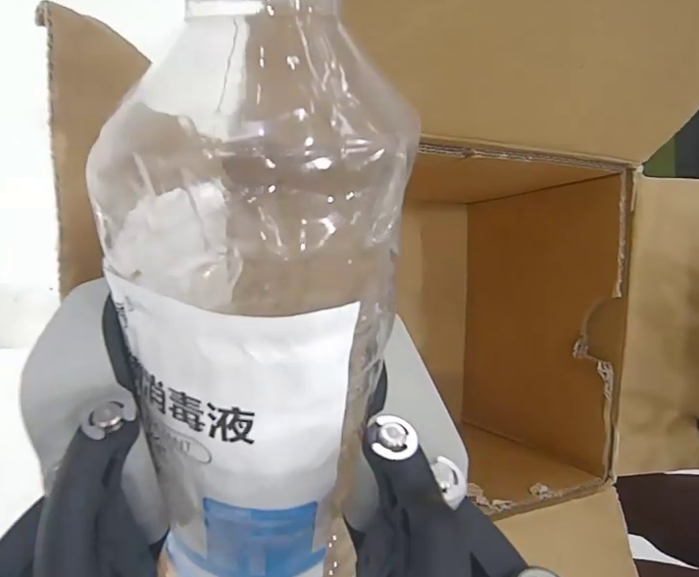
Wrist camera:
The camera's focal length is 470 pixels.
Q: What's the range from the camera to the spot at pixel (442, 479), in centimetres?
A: 8.9 cm
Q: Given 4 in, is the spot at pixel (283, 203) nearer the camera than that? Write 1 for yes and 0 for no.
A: 1
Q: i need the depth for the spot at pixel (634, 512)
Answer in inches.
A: 37.9 in
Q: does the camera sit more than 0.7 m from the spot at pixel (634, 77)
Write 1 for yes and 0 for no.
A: 0
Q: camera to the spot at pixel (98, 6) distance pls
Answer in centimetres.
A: 32.7 cm
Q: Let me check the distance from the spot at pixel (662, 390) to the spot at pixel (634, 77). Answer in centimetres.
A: 22.9 cm
